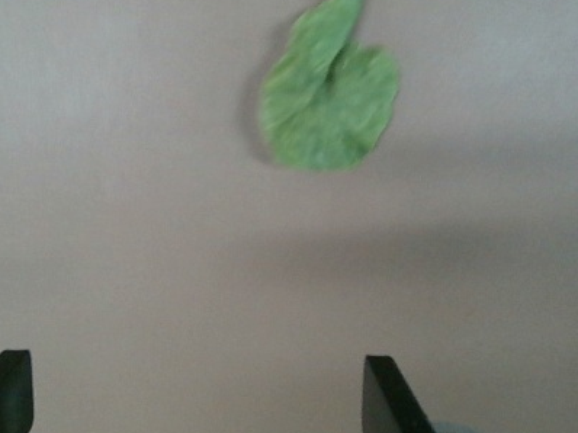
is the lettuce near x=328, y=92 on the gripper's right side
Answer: Yes
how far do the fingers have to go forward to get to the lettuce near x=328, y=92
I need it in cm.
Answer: 27.4 centimetres along the approach axis.
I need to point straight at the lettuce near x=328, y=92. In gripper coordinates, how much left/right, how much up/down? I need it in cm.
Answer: Shift 8.2 centimetres right and 9.8 centimetres up.
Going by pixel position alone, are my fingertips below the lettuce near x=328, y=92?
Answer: Yes.
